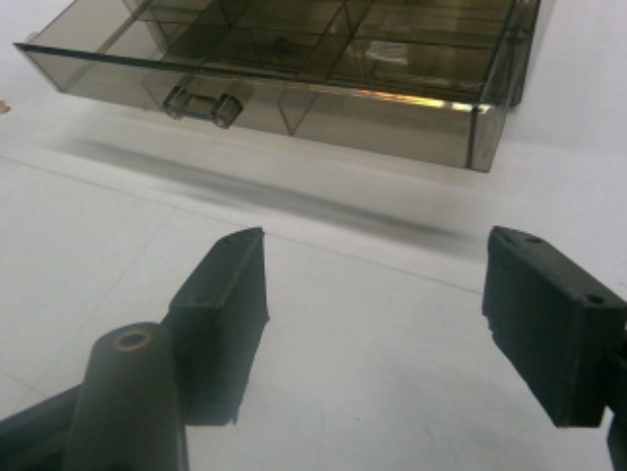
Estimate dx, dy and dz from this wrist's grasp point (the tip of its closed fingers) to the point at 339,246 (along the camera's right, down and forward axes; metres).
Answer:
(-0.004, -0.002, 0.064)

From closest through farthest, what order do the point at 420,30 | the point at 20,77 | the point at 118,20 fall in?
the point at 420,30 < the point at 118,20 < the point at 20,77

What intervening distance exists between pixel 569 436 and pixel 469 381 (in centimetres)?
3.1

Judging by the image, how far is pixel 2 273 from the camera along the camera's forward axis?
206 millimetres

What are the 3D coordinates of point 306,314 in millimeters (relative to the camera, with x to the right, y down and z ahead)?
(-2, 30, 160)

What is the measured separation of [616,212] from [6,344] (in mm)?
250

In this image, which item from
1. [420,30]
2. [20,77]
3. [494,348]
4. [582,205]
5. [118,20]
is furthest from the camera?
[20,77]

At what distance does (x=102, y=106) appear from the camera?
279 mm

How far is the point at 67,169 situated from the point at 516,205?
23.4cm

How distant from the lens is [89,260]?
200mm

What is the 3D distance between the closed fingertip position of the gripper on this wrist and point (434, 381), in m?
0.05

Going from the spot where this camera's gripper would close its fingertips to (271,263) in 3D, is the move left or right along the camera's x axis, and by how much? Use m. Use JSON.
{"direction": "left", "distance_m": 0.033}

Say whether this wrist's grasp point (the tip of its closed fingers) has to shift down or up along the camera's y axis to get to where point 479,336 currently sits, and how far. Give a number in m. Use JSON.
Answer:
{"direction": "down", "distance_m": 0.028}

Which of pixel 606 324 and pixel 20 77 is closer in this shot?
pixel 606 324

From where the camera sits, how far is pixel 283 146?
22.1cm

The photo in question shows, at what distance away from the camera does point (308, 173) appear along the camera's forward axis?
0.671 feet

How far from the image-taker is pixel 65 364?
0.557 ft

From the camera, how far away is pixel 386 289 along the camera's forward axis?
160 millimetres

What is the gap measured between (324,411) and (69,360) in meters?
0.10

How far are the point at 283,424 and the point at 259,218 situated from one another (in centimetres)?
8.9

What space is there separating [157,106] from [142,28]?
10.0 cm

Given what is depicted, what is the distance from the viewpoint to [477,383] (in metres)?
0.13

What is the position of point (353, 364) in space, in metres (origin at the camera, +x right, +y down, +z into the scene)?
(0.014, 0.044, 0.145)

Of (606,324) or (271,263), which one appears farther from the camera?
(271,263)

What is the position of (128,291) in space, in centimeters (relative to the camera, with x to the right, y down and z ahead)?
(-7.8, 2.4, 18.5)

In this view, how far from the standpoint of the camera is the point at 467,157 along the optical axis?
0.457ft

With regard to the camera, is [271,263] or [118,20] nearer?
[271,263]
